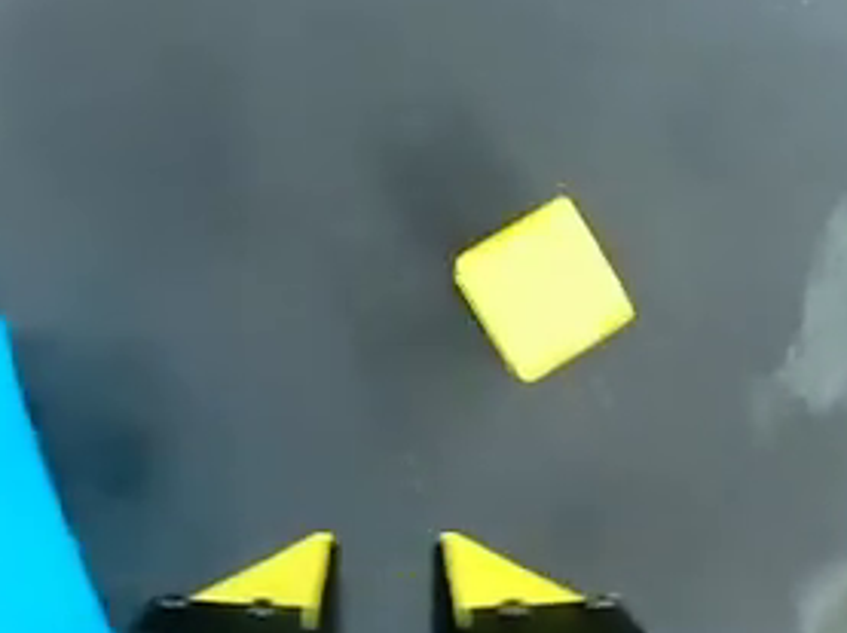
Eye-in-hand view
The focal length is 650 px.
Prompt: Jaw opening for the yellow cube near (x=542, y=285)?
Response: 3.1 cm

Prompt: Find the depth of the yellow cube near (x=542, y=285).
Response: 13.9 cm

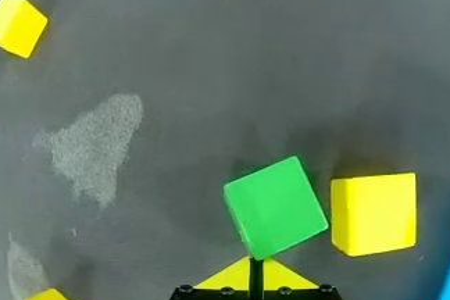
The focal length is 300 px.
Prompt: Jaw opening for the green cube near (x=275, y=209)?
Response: 2.9 cm

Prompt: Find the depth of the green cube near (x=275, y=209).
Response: 10.1 cm

